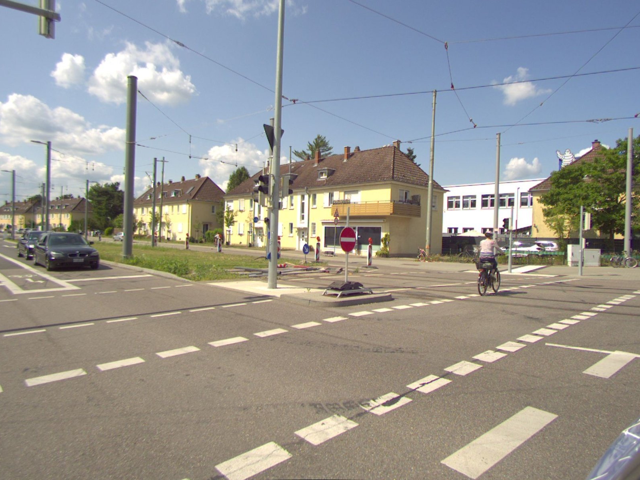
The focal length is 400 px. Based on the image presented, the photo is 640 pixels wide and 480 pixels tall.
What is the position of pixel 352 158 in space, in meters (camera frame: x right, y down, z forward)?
(3.39, -8.16, 41.06)

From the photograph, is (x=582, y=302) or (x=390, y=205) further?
(x=390, y=205)

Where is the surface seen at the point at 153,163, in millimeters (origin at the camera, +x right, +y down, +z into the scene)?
(-16467, -7262, 38979)

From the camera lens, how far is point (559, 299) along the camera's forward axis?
34.0 feet

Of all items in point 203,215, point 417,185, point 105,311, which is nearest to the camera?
point 105,311

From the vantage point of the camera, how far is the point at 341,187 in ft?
124

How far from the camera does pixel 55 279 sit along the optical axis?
42.4ft

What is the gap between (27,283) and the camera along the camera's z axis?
1192cm

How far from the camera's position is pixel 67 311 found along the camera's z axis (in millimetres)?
7654

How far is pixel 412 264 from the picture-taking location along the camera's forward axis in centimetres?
2479

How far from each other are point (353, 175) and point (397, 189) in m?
5.35

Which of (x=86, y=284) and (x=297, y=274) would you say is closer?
(x=86, y=284)

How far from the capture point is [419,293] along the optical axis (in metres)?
11.1

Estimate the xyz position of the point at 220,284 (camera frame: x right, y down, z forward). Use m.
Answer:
(-2.98, 1.27, 11.85)

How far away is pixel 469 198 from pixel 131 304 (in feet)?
211

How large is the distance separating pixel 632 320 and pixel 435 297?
3.97 meters

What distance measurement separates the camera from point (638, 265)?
84.4 feet

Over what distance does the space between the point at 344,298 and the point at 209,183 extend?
2341 inches

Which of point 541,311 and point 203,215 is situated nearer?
point 541,311

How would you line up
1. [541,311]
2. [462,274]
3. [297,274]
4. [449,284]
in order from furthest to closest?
[462,274] → [297,274] → [449,284] → [541,311]

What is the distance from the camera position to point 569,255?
27972 millimetres

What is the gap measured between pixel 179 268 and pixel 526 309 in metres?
11.5

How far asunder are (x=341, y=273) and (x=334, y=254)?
15.6 metres
